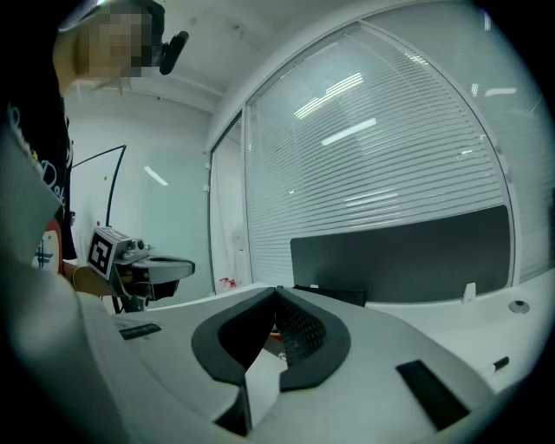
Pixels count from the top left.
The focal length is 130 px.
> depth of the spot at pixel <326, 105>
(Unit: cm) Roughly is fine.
49
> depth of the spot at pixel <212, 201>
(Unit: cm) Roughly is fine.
160
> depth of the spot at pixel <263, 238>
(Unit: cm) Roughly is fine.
76
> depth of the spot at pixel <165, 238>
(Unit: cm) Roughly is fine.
121
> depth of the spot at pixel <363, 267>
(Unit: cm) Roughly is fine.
36
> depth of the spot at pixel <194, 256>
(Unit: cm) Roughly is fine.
136
